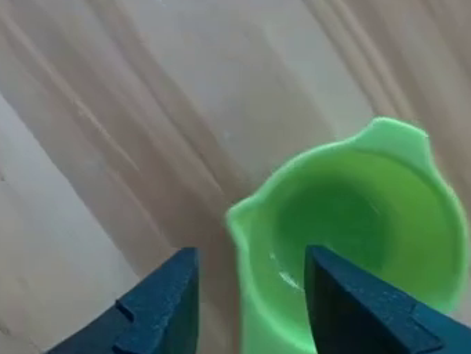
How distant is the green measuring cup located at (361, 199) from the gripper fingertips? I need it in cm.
I estimate 5.5 centimetres.
